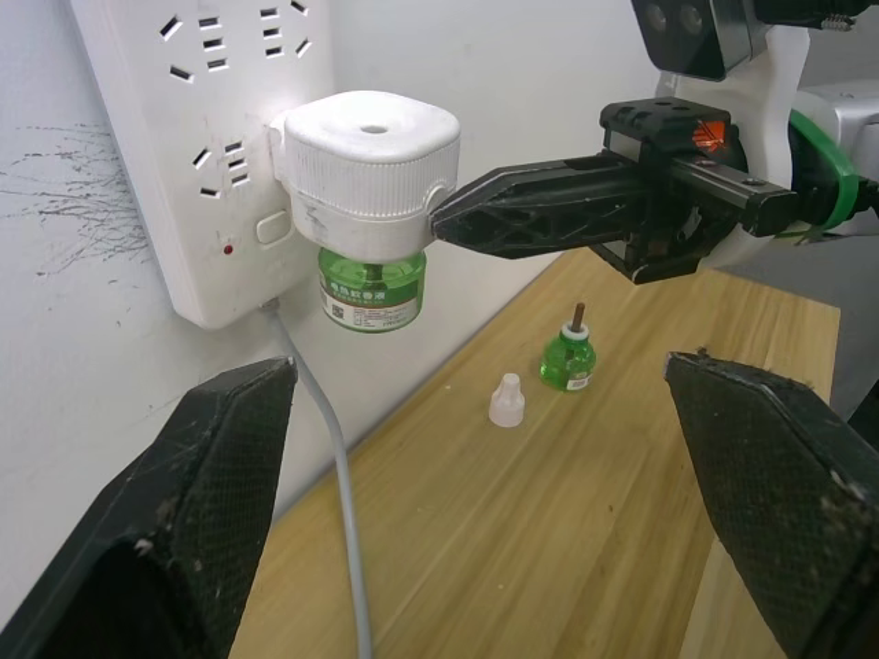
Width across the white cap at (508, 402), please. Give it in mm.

26 millimetres

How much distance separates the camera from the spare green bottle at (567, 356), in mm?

437 millimetres

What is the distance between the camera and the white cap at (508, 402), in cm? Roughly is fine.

41 centimetres

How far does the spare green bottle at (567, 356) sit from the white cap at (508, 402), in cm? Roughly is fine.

7 centimetres

